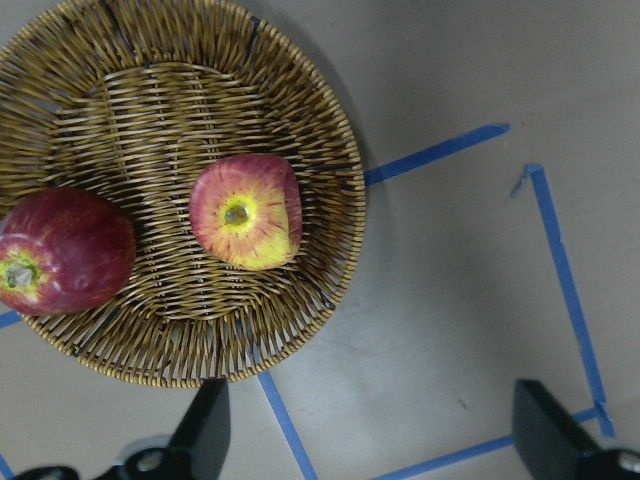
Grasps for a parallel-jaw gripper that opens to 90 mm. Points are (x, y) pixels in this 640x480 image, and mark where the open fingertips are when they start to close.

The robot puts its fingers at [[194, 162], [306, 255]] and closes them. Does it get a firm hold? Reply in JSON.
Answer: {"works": true}

